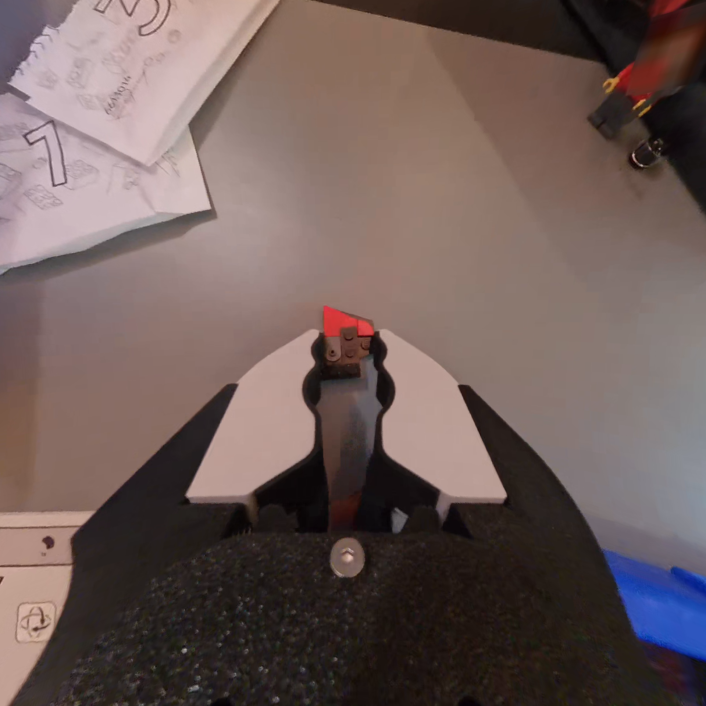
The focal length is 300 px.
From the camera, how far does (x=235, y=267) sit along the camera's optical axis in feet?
0.492

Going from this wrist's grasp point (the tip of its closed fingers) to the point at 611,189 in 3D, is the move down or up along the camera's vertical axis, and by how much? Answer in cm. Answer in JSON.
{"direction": "up", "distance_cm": 7.7}

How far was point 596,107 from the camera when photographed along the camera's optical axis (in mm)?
160

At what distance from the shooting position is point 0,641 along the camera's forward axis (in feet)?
0.427

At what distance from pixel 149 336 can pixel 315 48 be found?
0.178 meters

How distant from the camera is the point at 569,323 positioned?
0.489ft

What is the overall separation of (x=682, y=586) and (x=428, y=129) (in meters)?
0.218

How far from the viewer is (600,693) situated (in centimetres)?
3.7

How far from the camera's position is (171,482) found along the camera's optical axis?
0.215 feet

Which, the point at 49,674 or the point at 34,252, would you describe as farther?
the point at 34,252

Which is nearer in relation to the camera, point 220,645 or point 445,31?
point 220,645

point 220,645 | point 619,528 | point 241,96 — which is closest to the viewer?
point 220,645

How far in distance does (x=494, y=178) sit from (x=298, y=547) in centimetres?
18.4

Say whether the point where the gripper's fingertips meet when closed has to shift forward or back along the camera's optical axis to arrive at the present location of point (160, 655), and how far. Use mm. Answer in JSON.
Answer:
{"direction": "back", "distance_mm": 104}

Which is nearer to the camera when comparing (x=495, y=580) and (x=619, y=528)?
(x=495, y=580)

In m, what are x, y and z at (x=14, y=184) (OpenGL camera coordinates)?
(-0.167, 0.083, -0.146)

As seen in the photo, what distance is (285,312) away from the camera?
0.486 ft

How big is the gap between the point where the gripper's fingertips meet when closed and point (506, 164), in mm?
123

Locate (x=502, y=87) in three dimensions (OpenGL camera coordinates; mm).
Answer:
(81, 144, -161)

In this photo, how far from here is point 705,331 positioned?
14.9 centimetres

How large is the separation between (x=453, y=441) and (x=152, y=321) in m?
0.149

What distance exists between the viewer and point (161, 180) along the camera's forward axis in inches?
5.74

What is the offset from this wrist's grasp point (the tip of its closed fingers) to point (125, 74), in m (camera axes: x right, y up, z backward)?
(-0.112, 0.130, -0.005)

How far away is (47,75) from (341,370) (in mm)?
209

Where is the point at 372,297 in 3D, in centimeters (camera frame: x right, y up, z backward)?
(1.0, 2.8, -14.9)

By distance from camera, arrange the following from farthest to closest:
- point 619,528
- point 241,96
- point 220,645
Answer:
1. point 241,96
2. point 619,528
3. point 220,645

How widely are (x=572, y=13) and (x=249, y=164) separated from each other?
19.8 cm
